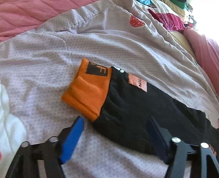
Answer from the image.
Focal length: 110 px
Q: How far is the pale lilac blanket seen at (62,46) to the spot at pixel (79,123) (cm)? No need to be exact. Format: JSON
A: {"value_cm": 13}
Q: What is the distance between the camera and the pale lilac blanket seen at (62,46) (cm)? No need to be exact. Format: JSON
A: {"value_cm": 16}
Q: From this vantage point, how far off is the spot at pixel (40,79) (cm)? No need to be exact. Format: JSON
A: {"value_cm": 13}
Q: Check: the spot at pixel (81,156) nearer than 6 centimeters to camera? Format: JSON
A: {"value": false}
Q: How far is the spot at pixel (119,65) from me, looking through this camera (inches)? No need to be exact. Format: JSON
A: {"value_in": 8}
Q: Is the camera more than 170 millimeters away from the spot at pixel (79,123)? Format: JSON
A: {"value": false}
